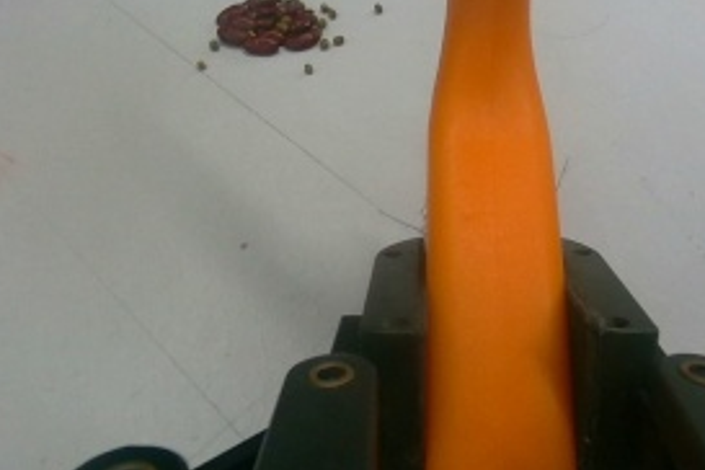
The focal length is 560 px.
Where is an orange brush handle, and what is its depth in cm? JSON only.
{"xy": [499, 437], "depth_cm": 7.9}
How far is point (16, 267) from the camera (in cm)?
20.4
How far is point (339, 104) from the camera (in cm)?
25.3
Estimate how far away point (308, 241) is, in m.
0.214
